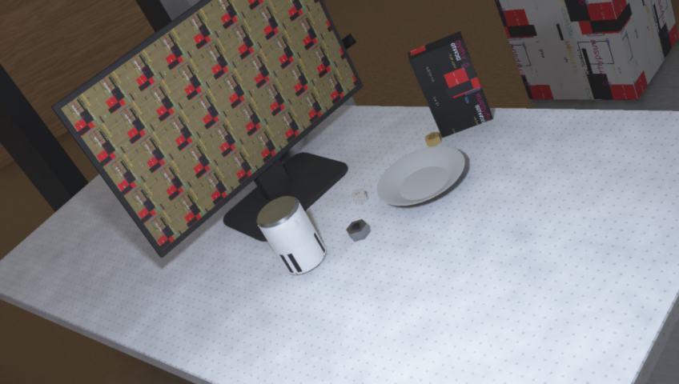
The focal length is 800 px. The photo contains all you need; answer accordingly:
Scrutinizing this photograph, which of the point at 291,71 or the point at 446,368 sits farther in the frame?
the point at 291,71

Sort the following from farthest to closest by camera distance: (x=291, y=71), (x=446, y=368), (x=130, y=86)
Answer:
(x=291, y=71) → (x=130, y=86) → (x=446, y=368)

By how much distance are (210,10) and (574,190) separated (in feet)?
2.137

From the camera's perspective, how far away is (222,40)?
1354 millimetres

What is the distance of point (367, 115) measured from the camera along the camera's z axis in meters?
1.617

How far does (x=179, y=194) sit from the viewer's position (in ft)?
4.462

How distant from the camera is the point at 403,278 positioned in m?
1.172

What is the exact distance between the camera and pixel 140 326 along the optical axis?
1362 millimetres

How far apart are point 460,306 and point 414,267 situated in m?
0.125

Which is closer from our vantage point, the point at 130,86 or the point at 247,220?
the point at 130,86

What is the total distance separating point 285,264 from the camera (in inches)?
50.35

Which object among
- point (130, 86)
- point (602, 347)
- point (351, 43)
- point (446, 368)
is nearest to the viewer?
point (602, 347)

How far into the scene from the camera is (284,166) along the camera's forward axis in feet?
5.161

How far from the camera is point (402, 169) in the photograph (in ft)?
4.529

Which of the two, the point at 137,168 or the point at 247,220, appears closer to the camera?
the point at 137,168

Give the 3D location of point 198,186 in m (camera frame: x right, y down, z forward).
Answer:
(-0.243, -0.010, 1.379)

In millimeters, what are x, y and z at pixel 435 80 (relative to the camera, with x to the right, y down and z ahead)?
(163, -190, 1365)

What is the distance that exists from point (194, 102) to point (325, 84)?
0.274m

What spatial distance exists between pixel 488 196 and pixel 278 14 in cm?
49.6

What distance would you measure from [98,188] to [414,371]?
1.134 m

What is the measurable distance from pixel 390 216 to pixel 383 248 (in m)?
0.078

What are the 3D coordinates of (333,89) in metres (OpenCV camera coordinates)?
(-0.011, -0.194, 1.515)

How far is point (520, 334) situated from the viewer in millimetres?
992
